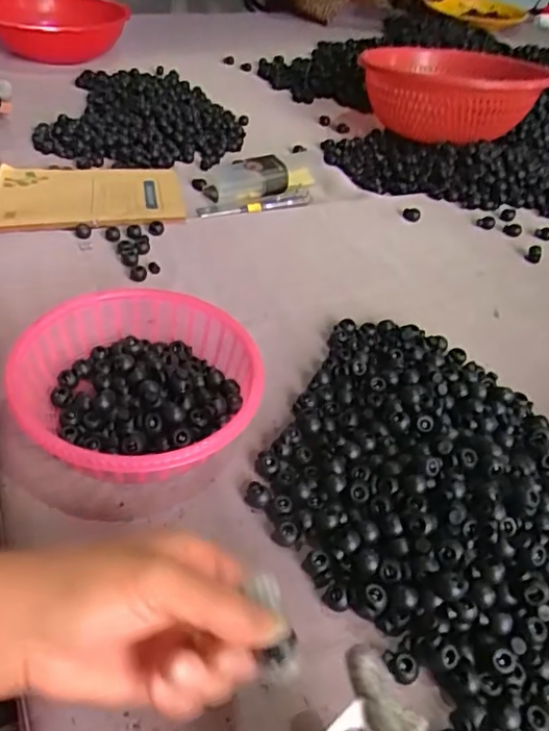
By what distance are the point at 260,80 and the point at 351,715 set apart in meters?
1.083

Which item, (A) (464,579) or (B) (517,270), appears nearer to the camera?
(A) (464,579)

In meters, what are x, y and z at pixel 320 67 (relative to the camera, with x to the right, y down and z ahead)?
(0.082, -0.549, 1.113)

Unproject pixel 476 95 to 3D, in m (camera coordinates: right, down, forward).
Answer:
(0.255, -0.343, 0.781)

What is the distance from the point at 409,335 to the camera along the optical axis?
1.735ft

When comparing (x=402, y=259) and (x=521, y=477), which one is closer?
(x=521, y=477)

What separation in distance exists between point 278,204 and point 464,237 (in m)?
0.218

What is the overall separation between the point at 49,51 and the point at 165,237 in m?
0.646

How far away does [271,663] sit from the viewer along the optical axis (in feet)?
0.796

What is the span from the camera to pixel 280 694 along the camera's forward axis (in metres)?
0.310

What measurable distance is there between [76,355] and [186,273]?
178 mm

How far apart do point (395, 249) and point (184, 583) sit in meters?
0.499

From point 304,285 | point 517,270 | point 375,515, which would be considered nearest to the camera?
point 375,515

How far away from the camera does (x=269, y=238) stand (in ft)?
2.158

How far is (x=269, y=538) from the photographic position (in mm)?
377

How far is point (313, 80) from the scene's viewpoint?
3.515 feet

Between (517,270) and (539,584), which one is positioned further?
(517,270)

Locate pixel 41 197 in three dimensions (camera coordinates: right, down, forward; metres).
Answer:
(-0.264, -0.190, 0.657)

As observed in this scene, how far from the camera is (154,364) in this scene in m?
0.439

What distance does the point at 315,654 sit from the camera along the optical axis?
32.3 cm

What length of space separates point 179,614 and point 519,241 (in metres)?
0.623

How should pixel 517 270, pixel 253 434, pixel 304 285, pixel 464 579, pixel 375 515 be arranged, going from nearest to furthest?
pixel 464 579
pixel 375 515
pixel 253 434
pixel 304 285
pixel 517 270

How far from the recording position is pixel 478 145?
31.71 inches
